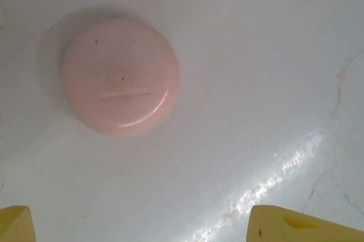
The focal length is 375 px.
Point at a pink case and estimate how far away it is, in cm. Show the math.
Location: (121, 89)
Endpoints: (61, 76), (179, 76)
Size in the image = 179 - 61 = 118 px
True size: about 4.8 cm
Distance from the camera = focal length * true size / size in the image = 375 * 4.8 / 118 = 15.3 cm
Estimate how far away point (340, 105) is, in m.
0.18
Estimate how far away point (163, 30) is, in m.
0.17
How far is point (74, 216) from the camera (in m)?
0.17
